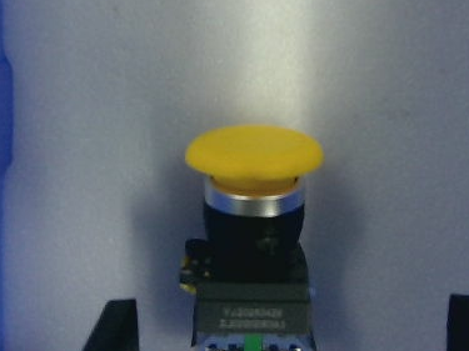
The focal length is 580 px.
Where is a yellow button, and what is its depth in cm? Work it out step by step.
Pixel: (249, 159)
Edges: (186, 159), (322, 159)
Apparent span = 322 - 186 = 136 px
True span ≈ 4.3 cm
Distance = focal length * true span / apparent span = 580 * 4.3 / 136 = 18.3 cm
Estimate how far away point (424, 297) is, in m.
0.209
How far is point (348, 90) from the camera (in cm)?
19.6
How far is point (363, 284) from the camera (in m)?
0.208
